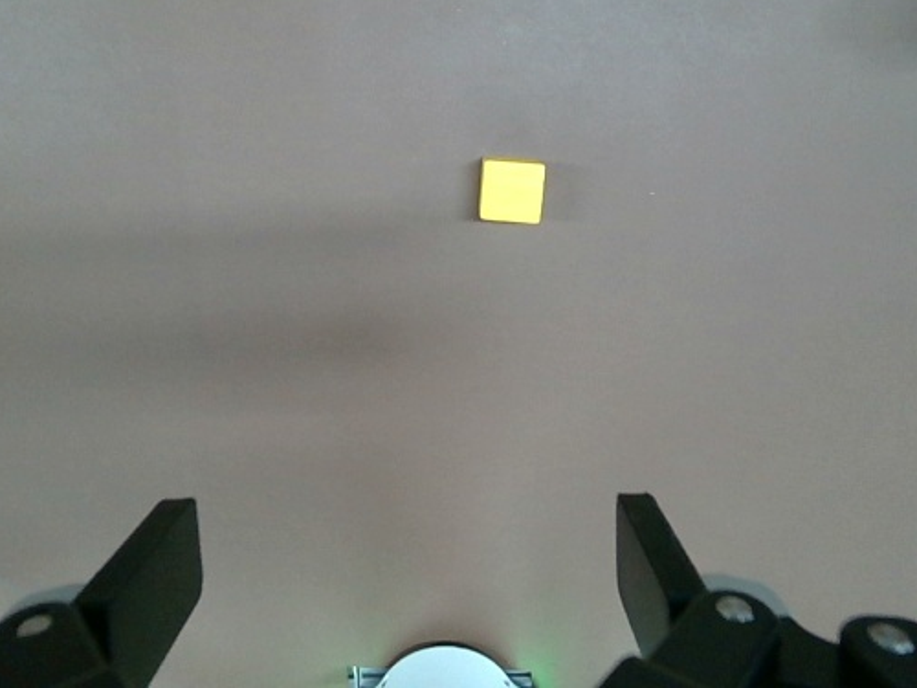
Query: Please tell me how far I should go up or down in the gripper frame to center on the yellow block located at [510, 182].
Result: Up 6.6 cm.
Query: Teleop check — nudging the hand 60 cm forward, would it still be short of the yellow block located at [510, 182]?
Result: No.
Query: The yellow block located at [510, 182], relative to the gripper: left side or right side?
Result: Right.
